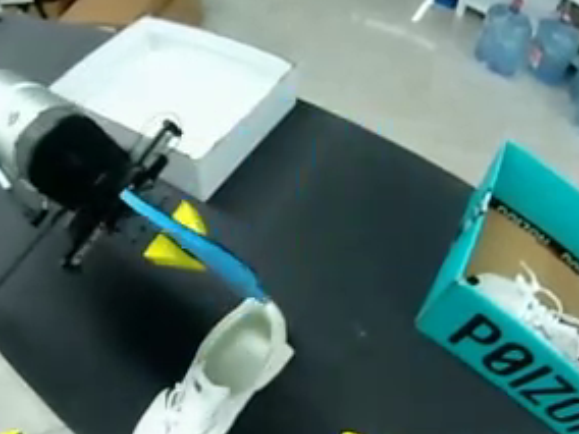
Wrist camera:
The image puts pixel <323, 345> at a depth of 23 in.
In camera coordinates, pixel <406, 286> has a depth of 25 in.
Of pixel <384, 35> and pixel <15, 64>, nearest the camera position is pixel <15, 64>.
